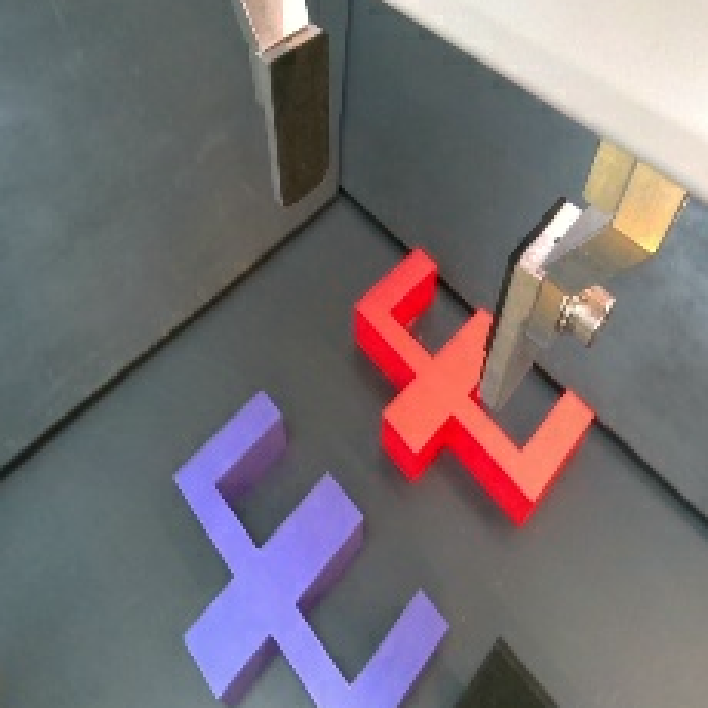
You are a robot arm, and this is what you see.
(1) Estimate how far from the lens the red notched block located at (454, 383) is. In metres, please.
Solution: roughly 0.314 metres
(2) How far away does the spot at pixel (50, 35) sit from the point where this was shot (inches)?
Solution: roughly 12.4 inches
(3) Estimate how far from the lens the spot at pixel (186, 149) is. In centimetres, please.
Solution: roughly 36.4 centimetres
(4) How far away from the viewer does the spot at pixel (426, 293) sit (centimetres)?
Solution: roughly 37.3 centimetres
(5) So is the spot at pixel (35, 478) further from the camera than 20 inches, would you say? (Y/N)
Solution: N
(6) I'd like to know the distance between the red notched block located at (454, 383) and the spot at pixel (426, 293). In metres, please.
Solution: roughly 0.077 metres
